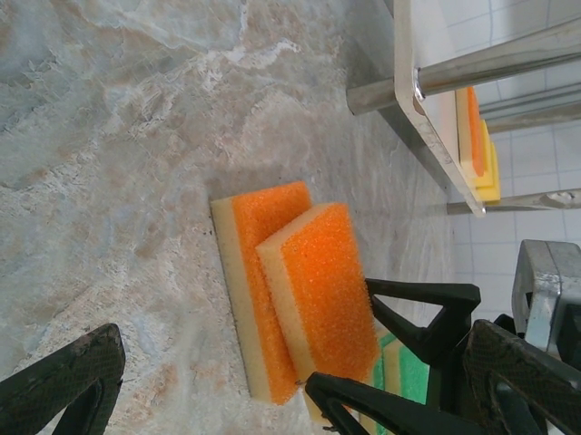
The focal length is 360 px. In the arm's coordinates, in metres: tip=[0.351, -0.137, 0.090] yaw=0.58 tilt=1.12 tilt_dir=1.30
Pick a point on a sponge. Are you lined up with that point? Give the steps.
Sponge: pixel (311, 265)
Going straight down, the gripper lands at: (118, 320)
Error right in the image: about 0.077 m
Error up in the image: about 0.023 m
Image right, in the arm's axes = (cos(yaw), sin(yaw)) = (cos(0.58), sin(0.58)) = (0.836, 0.548)
Image up, in the arm's axes = (-sin(yaw), cos(yaw)) = (-0.548, 0.836)
Move = error right * image right + error up * image up = 0.077 * (0.836, 0.548) + 0.023 * (-0.548, 0.836) = (0.052, 0.061) m
New position = tip + move = (0.351, -0.137) + (0.052, 0.061) = (0.403, -0.076) m
Length of the move = sqrt(0.052^2 + 0.061^2) = 0.080 m
Lined up (within 0.02 m)? 0.080 >= 0.02, so no
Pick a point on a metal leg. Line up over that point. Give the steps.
Metal leg: pixel (556, 45)
Going straight down, the gripper lands at: (118, 320)
Error right in the image: about 0.212 m
Error up in the image: about 0.177 m
Image right, in the arm's axes = (cos(yaw), sin(yaw)) = (cos(0.58), sin(0.58)) = (0.836, 0.548)
Image up, in the arm's axes = (-sin(yaw), cos(yaw)) = (-0.548, 0.836)
Move = error right * image right + error up * image up = 0.212 * (0.836, 0.548) + 0.177 * (-0.548, 0.836) = (0.080, 0.264) m
New position = tip + move = (0.351, -0.137) + (0.080, 0.264) = (0.431, 0.127) m
Length of the move = sqrt(0.080^2 + 0.264^2) = 0.276 m
Lined up before the move (within 0.02 m)? 0.276 >= 0.02, so no
